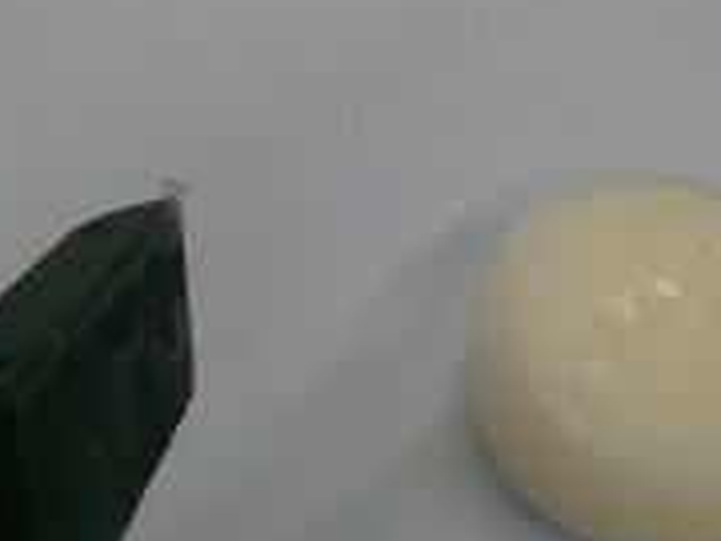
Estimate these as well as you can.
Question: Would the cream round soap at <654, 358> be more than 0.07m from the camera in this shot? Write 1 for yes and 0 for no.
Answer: 1

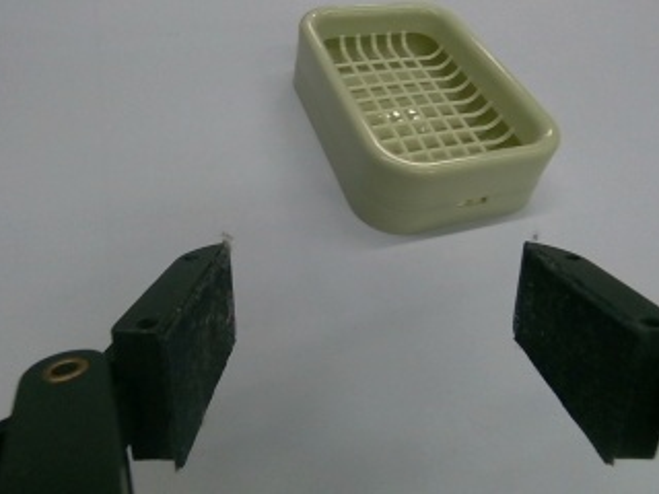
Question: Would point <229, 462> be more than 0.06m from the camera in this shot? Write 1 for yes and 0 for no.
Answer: 1

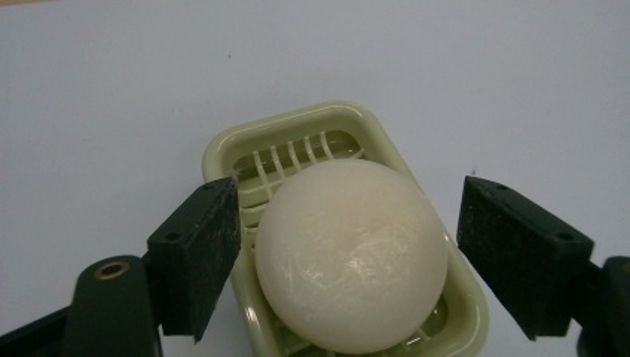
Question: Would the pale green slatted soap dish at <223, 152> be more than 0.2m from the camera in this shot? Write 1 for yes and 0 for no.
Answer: 0

